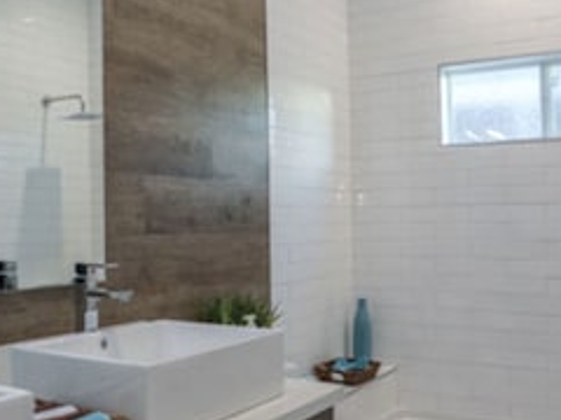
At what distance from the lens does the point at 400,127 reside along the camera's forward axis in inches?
147

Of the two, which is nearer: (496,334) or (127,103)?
(127,103)

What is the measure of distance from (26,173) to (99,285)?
380 mm

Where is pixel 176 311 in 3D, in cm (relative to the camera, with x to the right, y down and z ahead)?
(-35, 33, 250)

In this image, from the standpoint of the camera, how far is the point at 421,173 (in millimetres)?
3679

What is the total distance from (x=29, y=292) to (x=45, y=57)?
2.08 ft

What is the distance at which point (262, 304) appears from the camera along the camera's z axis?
282 cm

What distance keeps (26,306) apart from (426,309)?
2.19 metres

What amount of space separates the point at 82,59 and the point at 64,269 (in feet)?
1.96

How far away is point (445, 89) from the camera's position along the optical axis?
367cm

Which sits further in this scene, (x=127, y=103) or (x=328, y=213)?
(x=328, y=213)

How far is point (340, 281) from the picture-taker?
367cm

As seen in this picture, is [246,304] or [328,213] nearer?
[246,304]

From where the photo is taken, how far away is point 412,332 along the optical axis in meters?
3.68

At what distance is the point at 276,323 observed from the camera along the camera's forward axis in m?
3.00

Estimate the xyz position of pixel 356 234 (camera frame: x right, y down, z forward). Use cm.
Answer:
(36, 12, 381)

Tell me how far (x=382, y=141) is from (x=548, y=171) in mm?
748

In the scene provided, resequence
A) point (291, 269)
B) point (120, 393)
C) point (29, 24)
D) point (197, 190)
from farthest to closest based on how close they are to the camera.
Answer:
point (291, 269)
point (197, 190)
point (29, 24)
point (120, 393)

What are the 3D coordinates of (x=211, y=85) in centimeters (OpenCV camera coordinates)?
(-25, -44, 271)

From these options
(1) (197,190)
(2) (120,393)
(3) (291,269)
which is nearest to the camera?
(2) (120,393)

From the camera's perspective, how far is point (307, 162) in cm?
340

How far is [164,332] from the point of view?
2.24 metres

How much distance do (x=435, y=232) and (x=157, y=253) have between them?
1649 mm
